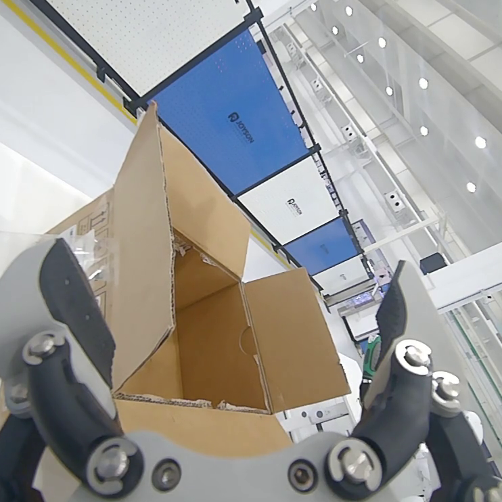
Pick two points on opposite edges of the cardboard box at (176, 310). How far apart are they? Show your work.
Physical size ≈ 38.2 cm
Opposite edges: (82, 209), (273, 413)
Size in the image = √((273 - 82)² + (413 - 209)²) = 279 px
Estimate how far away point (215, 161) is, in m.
2.995
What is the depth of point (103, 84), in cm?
221.9
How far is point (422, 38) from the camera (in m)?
5.898
